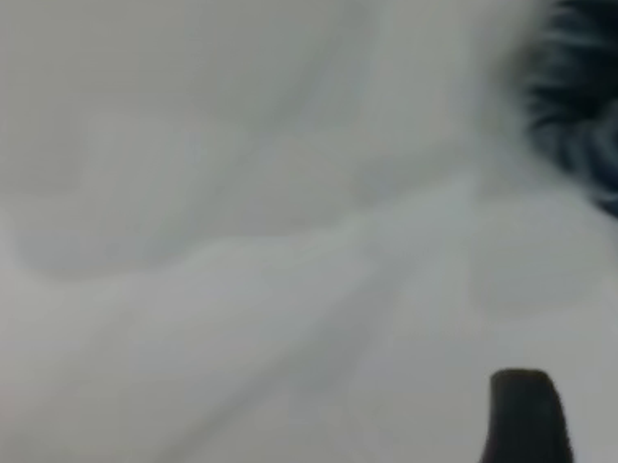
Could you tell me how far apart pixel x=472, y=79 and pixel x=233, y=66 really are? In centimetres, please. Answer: 3.9 cm
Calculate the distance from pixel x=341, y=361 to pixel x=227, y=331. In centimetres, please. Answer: 2.4 cm
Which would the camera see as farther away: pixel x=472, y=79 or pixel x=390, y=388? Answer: Pixel x=390, y=388
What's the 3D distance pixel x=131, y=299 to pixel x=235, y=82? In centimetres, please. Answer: 4.3 cm
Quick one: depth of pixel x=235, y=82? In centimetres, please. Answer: 15.2 cm
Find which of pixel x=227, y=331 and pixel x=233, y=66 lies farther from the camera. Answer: Pixel x=227, y=331
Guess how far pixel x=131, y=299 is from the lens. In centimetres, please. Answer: 17.1 cm
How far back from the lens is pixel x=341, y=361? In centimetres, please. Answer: 19.1 cm
